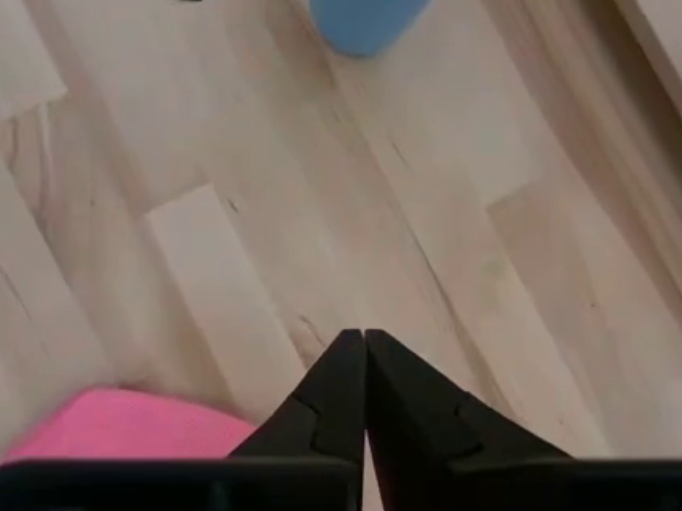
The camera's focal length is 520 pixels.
> Is pixel (446, 406) or is pixel (679, 347) the farther one from the camera?
a. pixel (679, 347)
b. pixel (446, 406)
a
> Less than 20 inches between the lens and pixel (174, 229)?
a. No
b. Yes
b
> depth of pixel (11, 334)
a. 17.4 inches
b. 10.3 inches
b
> In this image, which is closer: pixel (420, 55) or pixel (120, 213)?
a. pixel (420, 55)
b. pixel (120, 213)
b
